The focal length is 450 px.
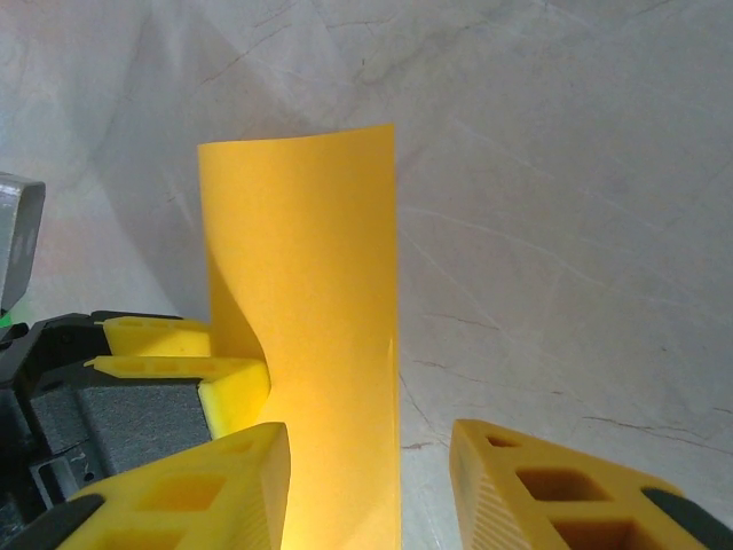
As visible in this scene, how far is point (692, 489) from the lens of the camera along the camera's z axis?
4.13 inches

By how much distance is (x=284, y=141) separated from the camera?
0.173 m

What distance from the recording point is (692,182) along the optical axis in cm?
9.7

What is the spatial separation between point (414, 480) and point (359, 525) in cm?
3.8

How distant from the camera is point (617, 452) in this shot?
11.4cm

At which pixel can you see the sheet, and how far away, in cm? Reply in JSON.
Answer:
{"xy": [310, 253], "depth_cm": 17.1}

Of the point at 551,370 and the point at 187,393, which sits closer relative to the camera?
the point at 551,370

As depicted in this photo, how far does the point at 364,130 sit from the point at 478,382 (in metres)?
0.089

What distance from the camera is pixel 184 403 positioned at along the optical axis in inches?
5.68

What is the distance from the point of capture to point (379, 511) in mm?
169

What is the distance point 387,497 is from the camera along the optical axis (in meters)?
0.166

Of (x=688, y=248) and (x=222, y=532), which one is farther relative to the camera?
(x=688, y=248)

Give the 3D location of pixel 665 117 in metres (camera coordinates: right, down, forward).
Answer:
(0.067, -0.035, 0.098)

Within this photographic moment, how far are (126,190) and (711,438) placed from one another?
287 millimetres

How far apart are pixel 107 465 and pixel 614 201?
0.536ft

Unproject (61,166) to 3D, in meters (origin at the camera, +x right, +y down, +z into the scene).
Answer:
(-0.219, -0.080, 0.326)

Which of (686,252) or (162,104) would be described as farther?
(162,104)

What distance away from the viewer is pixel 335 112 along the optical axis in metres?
0.157
